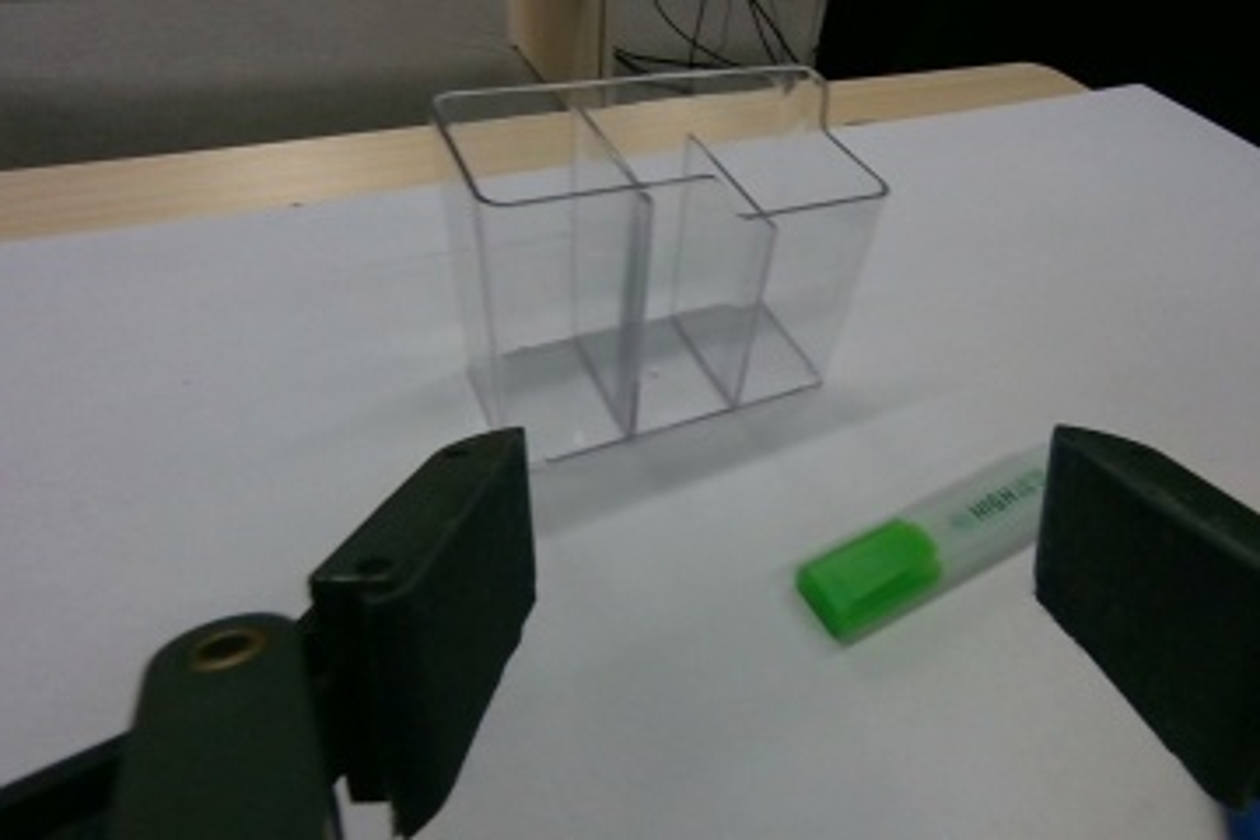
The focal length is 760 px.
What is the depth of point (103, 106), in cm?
157.6
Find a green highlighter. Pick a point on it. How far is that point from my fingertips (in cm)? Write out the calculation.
Where the fingertips would meet: pixel (792, 470), depth ~ 11.4 cm
Green highlighter: pixel (960, 530), depth ~ 24.3 cm
Forward = object depth - fingertip depth = 24.3 - 11.4 = 12.9 cm
Right of the fingertips ~ 6.5 cm
Down from the fingertips ~ 2.8 cm
Distance = sqrt(forward**2 + right**2 + down**2) = sqrt(12.9**2 + 6.5**2 + 2.8**2) = 14.7 cm
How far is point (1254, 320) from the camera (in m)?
0.380
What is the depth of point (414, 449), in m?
0.251
